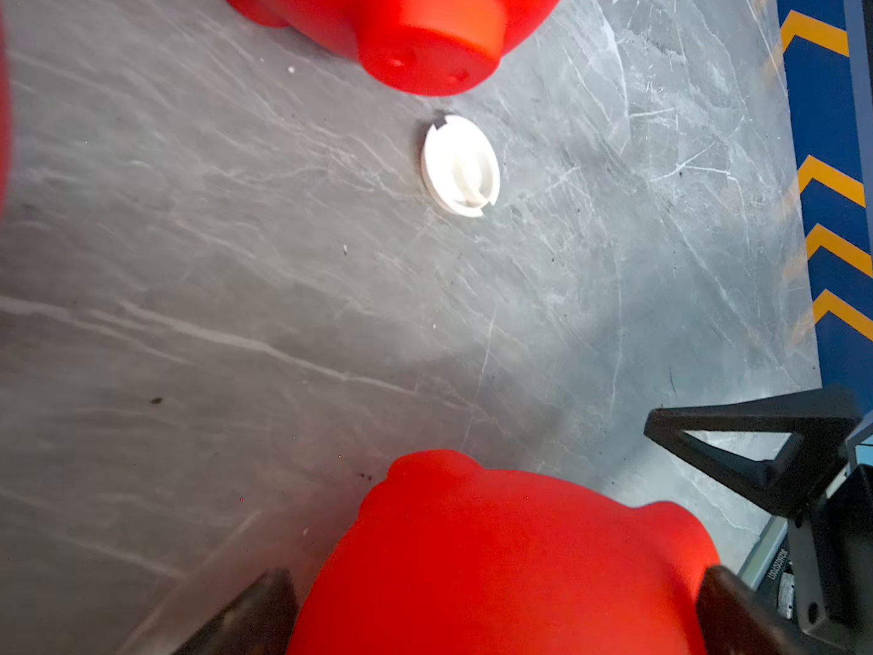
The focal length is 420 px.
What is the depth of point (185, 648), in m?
0.069
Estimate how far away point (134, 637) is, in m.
0.102
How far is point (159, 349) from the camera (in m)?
0.107
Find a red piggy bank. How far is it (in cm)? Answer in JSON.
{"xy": [497, 607], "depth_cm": 7.6}
